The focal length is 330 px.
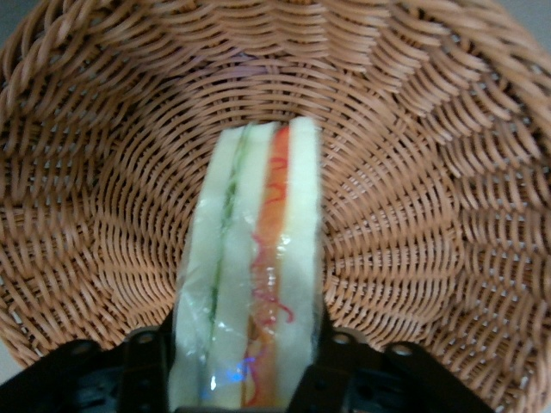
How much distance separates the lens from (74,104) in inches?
6.22

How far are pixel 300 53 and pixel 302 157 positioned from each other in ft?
0.166

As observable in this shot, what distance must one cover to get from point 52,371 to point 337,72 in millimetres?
159

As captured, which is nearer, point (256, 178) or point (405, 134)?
point (256, 178)

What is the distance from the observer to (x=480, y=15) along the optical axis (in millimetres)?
111

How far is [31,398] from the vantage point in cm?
8.9

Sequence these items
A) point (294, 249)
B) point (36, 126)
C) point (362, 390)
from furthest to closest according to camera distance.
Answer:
point (36, 126) > point (294, 249) > point (362, 390)

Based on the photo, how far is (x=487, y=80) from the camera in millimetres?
124

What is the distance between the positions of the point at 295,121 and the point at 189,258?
3.12 inches

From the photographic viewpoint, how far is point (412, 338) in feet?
0.658

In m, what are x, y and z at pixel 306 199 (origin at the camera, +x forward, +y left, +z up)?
(0.137, -0.011, 0.005)

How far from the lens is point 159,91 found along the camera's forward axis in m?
0.171

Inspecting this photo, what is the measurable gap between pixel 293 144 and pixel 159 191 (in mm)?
89

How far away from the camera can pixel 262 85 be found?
0.542 feet

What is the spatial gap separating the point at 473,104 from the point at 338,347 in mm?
110

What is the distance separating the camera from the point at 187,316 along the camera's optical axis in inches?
4.81

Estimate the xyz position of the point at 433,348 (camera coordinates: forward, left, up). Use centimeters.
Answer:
(19.5, -9.1, -8.1)

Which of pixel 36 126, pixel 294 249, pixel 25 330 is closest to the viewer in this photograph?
pixel 294 249

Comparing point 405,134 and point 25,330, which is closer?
point 405,134

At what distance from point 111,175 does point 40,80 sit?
63 mm

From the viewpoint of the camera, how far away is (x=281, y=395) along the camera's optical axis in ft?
0.378

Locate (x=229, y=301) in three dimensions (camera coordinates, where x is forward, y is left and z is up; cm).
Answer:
(12.2, 1.8, -3.3)

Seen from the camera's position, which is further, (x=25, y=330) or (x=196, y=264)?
(x=25, y=330)
